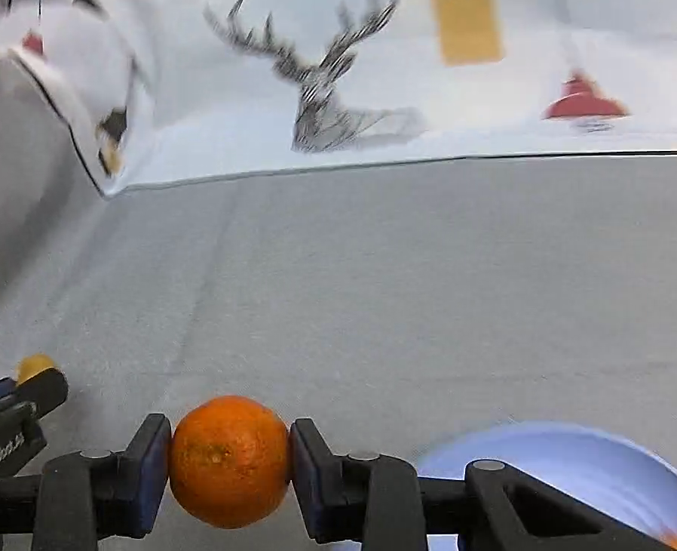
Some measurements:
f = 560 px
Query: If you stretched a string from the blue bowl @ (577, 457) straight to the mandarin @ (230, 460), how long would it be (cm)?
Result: ~20.0 centimetres.
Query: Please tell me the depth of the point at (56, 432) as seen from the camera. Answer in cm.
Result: ~32.1 centimetres.
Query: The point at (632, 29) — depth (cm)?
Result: ~46.9 centimetres.
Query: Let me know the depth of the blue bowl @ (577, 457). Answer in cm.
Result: ~25.1 centimetres.
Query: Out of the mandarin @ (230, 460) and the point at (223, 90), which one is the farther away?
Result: The point at (223, 90).
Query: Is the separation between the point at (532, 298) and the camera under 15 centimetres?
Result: Nope.
